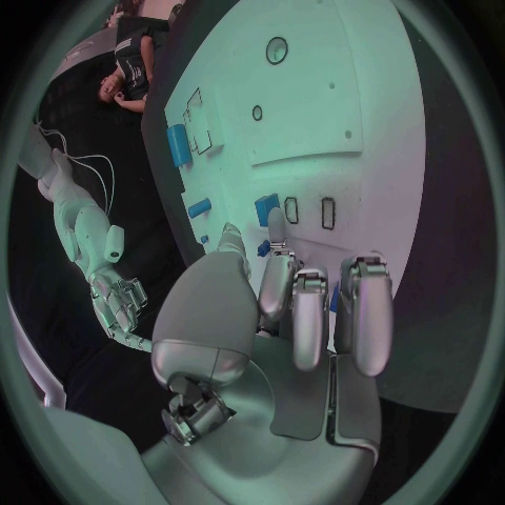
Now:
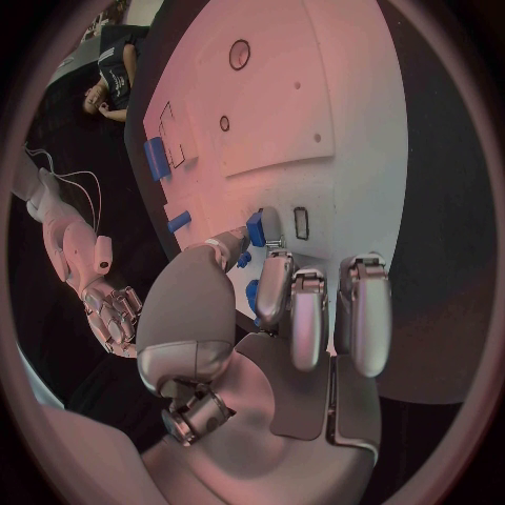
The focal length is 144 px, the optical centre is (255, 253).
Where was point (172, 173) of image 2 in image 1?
[193, 160]
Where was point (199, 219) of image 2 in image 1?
[219, 207]
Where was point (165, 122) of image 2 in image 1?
[192, 109]
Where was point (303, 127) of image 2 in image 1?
[335, 123]
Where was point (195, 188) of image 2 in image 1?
[218, 176]
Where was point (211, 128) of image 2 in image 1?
[243, 117]
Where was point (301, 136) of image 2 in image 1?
[333, 131]
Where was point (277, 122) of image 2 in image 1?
[310, 116]
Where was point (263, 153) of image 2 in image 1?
[295, 143]
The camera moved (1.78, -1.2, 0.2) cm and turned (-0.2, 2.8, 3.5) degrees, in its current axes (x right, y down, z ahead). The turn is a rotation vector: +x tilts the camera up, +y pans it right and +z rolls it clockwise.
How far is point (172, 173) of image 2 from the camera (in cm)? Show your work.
Same point in image 1: (193, 160)
Lens distortion: too large to triangulate
Depth ≈ 21.1 cm
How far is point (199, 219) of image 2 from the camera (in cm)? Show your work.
Same point in image 1: (219, 207)
Lens distortion: too large to triangulate
Depth ≈ 21.3 cm
